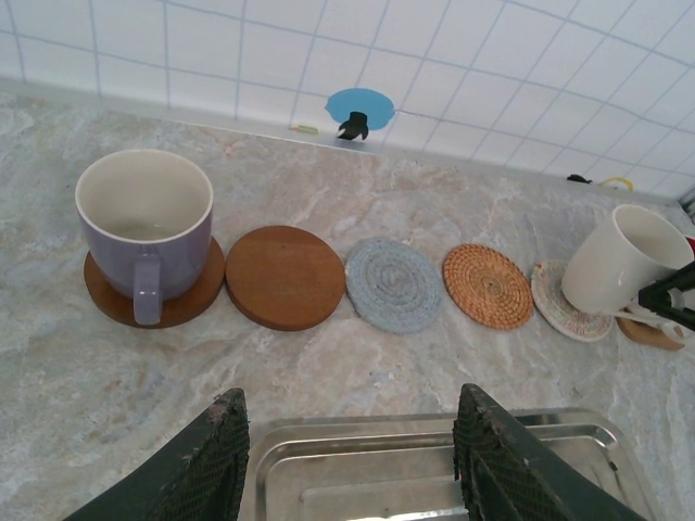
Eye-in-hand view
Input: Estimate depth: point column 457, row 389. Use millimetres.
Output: 381
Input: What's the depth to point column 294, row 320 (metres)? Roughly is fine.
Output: 0.36
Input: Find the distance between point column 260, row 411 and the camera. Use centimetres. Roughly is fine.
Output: 32
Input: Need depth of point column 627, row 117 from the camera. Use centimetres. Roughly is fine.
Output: 60
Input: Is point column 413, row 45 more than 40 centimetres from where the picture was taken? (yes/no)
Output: yes
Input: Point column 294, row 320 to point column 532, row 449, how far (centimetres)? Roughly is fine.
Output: 31
